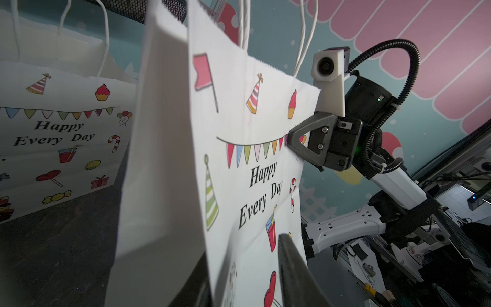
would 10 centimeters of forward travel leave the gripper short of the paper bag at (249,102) No
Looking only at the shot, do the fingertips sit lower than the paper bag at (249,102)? Yes
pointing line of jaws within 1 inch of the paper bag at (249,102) No
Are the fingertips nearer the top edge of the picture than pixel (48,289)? Yes
